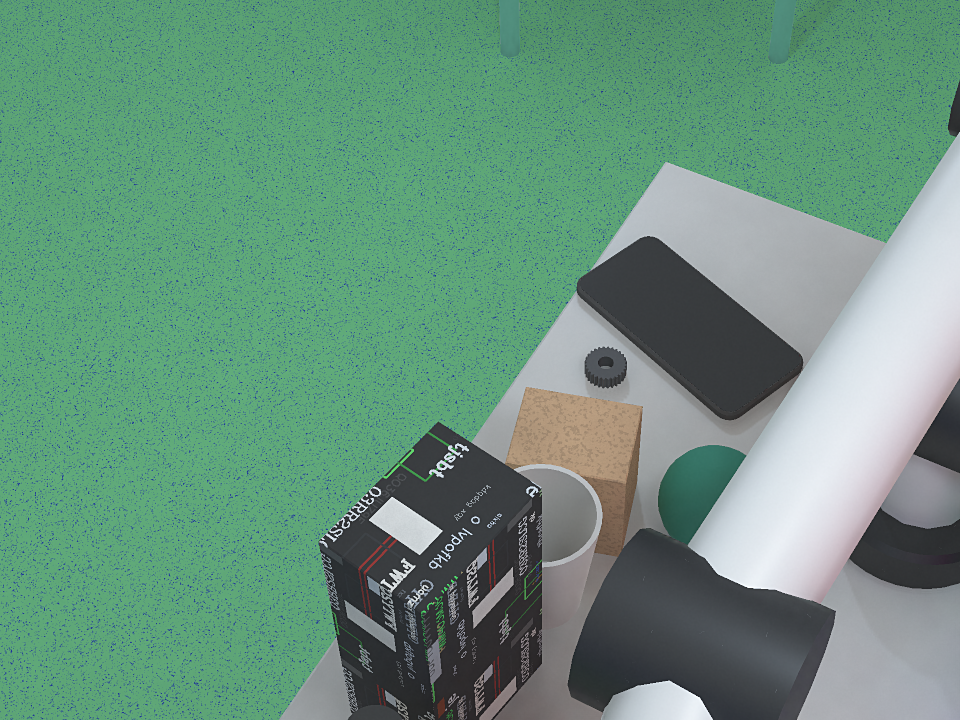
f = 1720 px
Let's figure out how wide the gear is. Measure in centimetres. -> Approx. 2.7 cm.
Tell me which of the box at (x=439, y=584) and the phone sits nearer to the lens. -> The box.
